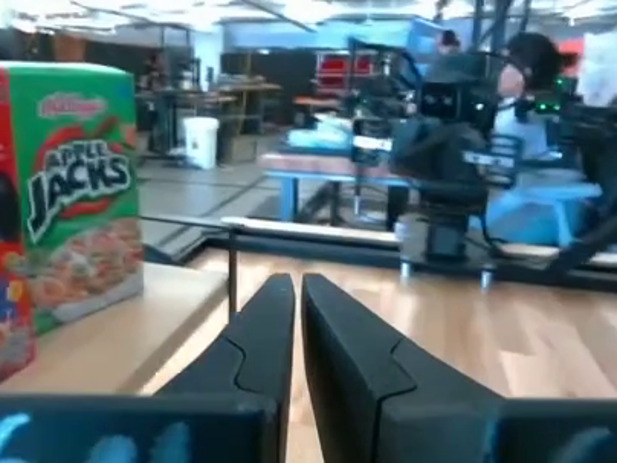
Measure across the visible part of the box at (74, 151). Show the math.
Actual span: about 12.0 cm
Opposite edges: (66, 65), (89, 312)
Span in the image = sqrt((89 - 66)^2 + (312 - 65)^2) = 248 px
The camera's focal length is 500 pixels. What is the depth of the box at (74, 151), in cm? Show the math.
Depth = focal length * actual span / span in the image = 500 * 12.0 / 248 = 24.2 cm
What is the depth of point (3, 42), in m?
4.426
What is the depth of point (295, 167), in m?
1.923
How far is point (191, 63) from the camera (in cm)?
555.9
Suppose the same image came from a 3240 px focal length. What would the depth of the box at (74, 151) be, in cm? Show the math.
Depth = focal length * actual span / span in the image = 3240 * 12.0 / 248 = 156.8 cm
